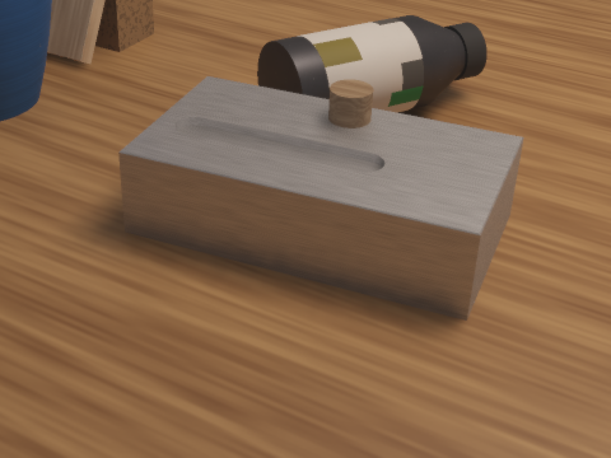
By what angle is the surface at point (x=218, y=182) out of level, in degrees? 89 deg
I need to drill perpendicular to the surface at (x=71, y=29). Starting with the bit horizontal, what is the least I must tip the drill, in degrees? 27 deg
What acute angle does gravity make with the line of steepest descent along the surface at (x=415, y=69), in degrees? 18 deg
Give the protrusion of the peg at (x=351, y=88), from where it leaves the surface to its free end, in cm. 1.5 cm
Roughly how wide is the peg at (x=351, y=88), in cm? 1.9 cm
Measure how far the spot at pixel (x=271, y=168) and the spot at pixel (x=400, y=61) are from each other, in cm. 13.3 cm
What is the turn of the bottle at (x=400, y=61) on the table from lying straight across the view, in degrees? 29 deg
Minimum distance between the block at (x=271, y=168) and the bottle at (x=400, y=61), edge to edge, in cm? 1.5 cm
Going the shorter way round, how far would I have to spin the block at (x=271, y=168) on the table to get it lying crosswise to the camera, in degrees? 21 deg
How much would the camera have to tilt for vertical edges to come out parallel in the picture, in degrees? 33 deg
